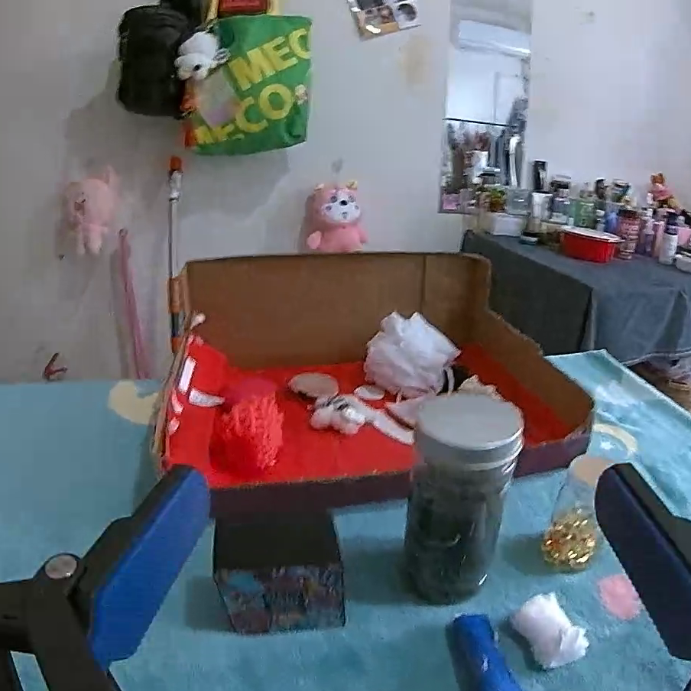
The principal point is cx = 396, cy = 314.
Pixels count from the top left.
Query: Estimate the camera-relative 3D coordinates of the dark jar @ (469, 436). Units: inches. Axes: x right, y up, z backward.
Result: (1.3, -2.0, -9.0)
